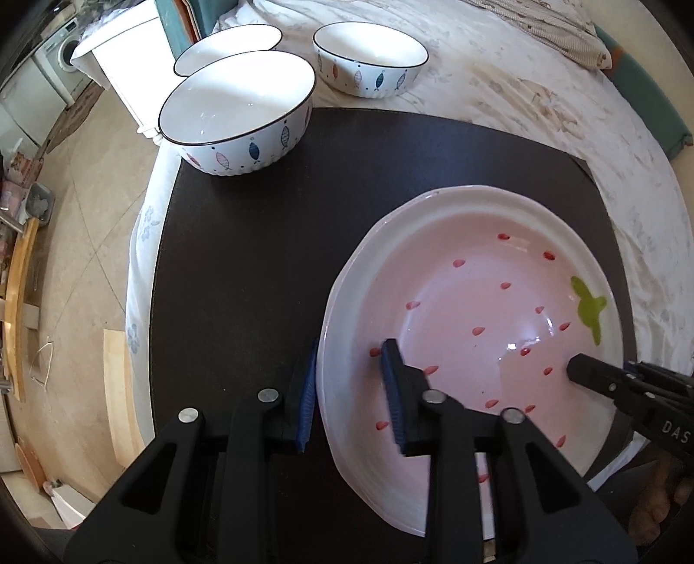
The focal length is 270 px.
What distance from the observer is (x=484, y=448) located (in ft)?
0.20

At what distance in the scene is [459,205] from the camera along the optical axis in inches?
5.51

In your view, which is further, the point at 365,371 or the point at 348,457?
the point at 365,371

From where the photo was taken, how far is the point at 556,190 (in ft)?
0.69

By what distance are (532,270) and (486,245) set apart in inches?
1.60

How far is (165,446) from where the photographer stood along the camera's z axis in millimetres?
51

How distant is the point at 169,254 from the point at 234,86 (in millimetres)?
140

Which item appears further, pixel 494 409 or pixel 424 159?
pixel 424 159

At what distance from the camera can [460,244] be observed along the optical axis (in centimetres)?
14.7

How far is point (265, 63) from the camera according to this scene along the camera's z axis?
0.15 meters

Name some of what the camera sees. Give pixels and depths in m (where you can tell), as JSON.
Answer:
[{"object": "white cabinet", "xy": [125, 65]}, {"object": "dark mat", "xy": [260, 260], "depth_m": 0.163}, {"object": "white patterned bedsheet", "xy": [521, 100], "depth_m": 0.251}, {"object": "teal cushion", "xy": [642, 100]}, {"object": "pink strawberry-pattern plate", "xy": [477, 304], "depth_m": 0.143}]

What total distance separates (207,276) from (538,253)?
22.1 cm

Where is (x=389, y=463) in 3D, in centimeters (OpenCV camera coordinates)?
(1.8, 8.4, 9.9)

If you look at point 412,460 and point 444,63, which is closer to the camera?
point 412,460

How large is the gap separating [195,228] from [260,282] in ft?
0.22

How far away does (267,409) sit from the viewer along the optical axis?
0.07 meters

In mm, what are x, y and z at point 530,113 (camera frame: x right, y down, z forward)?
(245, -223, 245)

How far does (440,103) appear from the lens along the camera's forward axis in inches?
8.87
